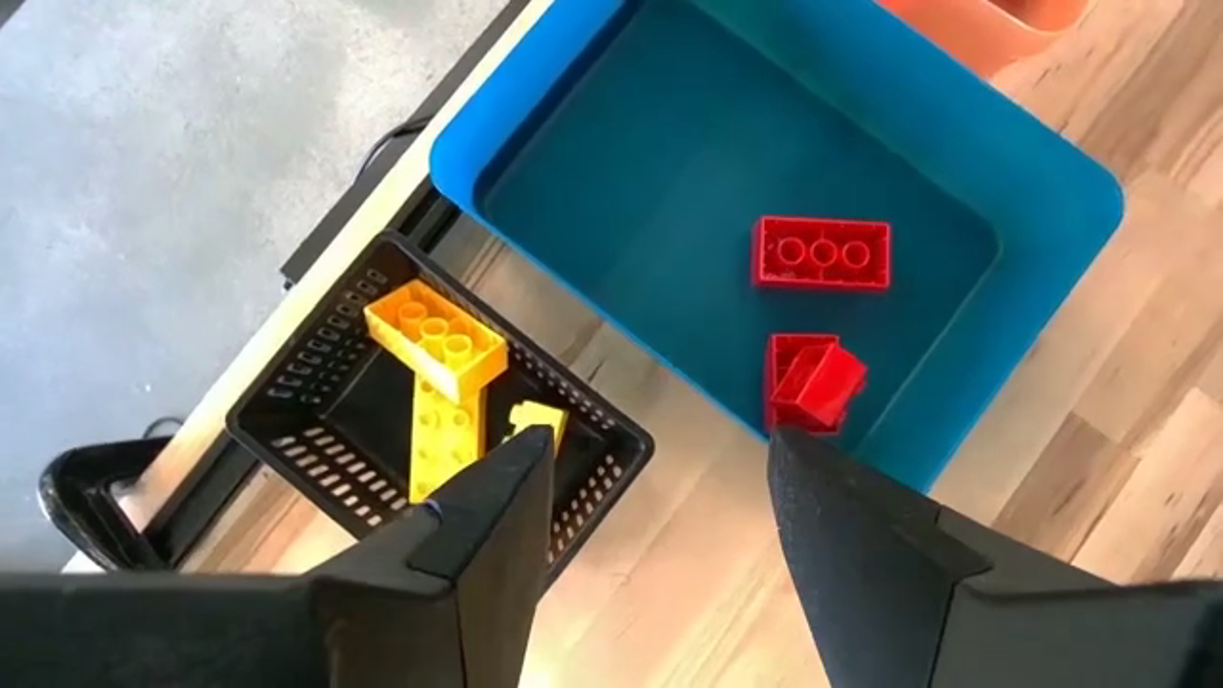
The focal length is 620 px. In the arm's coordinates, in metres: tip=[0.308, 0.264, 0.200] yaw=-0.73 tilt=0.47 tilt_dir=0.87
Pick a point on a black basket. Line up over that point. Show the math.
Black basket: at (320, 417)
Going straight down, the gripper lands at: (647, 439)
Offset right in the picture ≈ -0.165 m
Offset up in the picture ≈ 0.011 m
Picture right, in the arm's axes = (cos(yaw), sin(yaw)) = (cos(-0.73), sin(-0.73)) = (0.745, -0.667)
Picture up, in the arm's axes = (-sin(yaw), cos(yaw)) = (0.667, 0.745)
Move = offset right * picture right + offset up * picture up = -0.165 * (0.745, -0.667) + 0.011 * (0.667, 0.745) = (-0.116, 0.118) m
New position = tip + move = (0.308, 0.264) + (-0.116, 0.118) = (0.192, 0.382) m
Length of the move = sqrt((-0.116)^2 + 0.118^2) = 0.165 m
Lined up before moving (within 0.02 m)? 0.165 >= 0.02, so no
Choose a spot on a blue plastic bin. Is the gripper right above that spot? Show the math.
Blue plastic bin: at (673, 117)
Going straight down, the gripper lands at: (647, 439)
Offset right in the picture ≈ 0.017 m
Offset up in the picture ≈ 0.171 m
Picture right, in the arm's axes = (cos(yaw), sin(yaw)) = (cos(-0.73), sin(-0.73)) = (0.745, -0.667)
Picture up, in the arm's axes = (-sin(yaw), cos(yaw)) = (0.667, 0.745)
Move = offset right * picture right + offset up * picture up = 0.017 * (0.745, -0.667) + 0.171 * (0.667, 0.745) = (0.127, 0.116) m
New position = tip + move = (0.308, 0.264) + (0.127, 0.116) = (0.435, 0.380) m
Length of the move = sqrt(0.127^2 + 0.116^2) = 0.172 m
Lined up (within 0.02 m)? 0.172 >= 0.02, so no
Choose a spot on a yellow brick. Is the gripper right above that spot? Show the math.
Yellow brick: at (423, 327)
Going straight down, the gripper lands at: (647, 439)
Offset right in the picture ≈ -0.105 m
Offset up in the picture ≈ 0.053 m
Picture right, in the arm's axes = (cos(yaw), sin(yaw)) = (cos(-0.73), sin(-0.73)) = (0.745, -0.667)
Picture up, in the arm's axes = (-sin(yaw), cos(yaw)) = (0.667, 0.745)
Move = offset right * picture right + offset up * picture up = -0.105 * (0.745, -0.667) + 0.053 * (0.667, 0.745) = (-0.043, 0.110) m
New position = tip + move = (0.308, 0.264) + (-0.043, 0.110) = (0.265, 0.374) m
Length of the move = sqrt((-0.043)^2 + 0.110^2) = 0.118 m
Lined up (within 0.02 m)? 0.118 >= 0.02, so no
